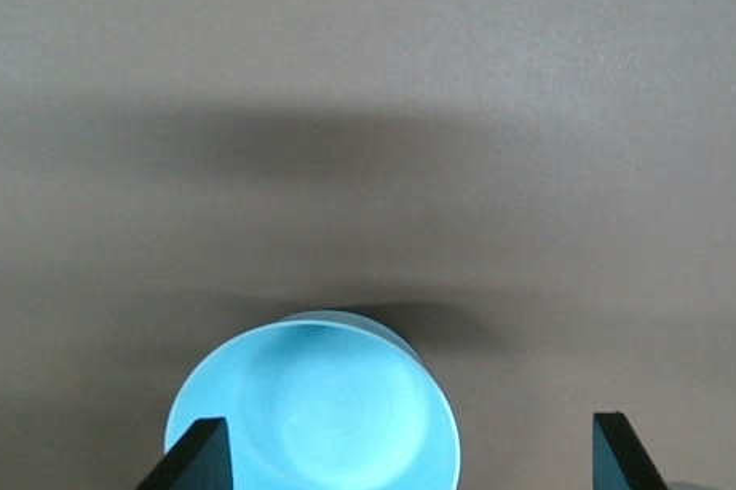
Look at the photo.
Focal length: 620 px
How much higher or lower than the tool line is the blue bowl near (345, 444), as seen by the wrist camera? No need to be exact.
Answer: Down by 3 inches.
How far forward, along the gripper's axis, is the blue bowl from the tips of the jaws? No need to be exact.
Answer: 5 inches.
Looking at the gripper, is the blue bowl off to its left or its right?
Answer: Left.
